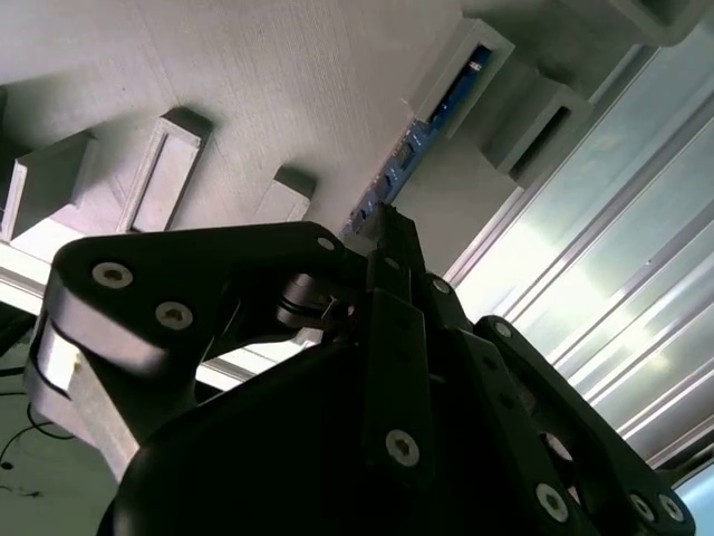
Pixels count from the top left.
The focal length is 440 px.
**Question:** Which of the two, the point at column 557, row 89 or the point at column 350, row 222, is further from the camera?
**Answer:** The point at column 350, row 222.

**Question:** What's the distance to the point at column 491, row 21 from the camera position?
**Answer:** 15.5cm.

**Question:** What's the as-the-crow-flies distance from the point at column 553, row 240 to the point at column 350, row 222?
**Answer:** 9.6cm.

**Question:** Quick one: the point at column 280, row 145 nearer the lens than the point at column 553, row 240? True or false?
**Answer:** True.

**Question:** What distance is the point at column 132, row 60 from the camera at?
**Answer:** 16.2cm.

